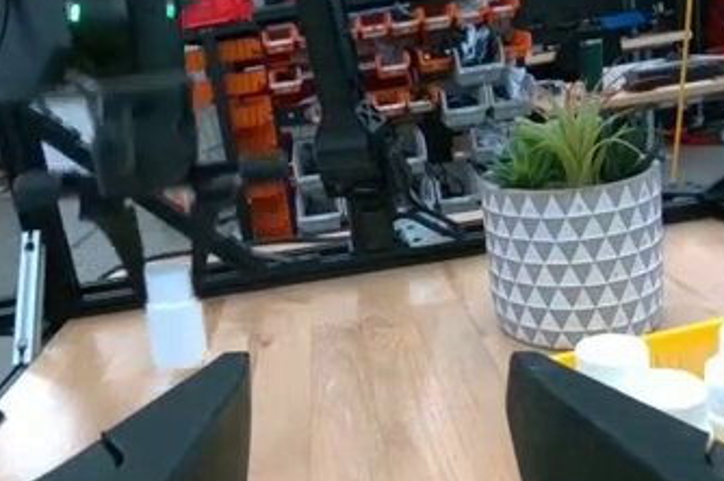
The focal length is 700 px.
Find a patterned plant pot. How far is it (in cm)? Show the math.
Pixel: (573, 237)
Edges: (490, 266), (661, 251)
Size in pixels = √((661 − 490)² + (266 − 251)²) = 172 px
Real size ≈ 12.4 cm
Distance from the camera = focal length × real size / size in pixels = 700 × 12.4 / 172 = 50.5 cm
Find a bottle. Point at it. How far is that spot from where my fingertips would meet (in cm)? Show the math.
Where the fingertips would meet: pixel (381, 378), depth ≈ 10.9 cm
Bottle: pixel (178, 341), depth ≈ 53.4 cm
Forward = object depth − fingertip depth = 53.4 − 10.9 = 42.5 cm
Right of the fingertips ≈ -11.3 cm
Down from the fingertips ≈ 4.4 cm
Total distance = √(forward² + right² + down²) = √(42.5² + (-11.3)² + 4.4²) = 44.2 cm
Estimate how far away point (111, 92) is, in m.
0.420
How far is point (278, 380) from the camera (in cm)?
56.4
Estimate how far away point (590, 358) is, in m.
0.354
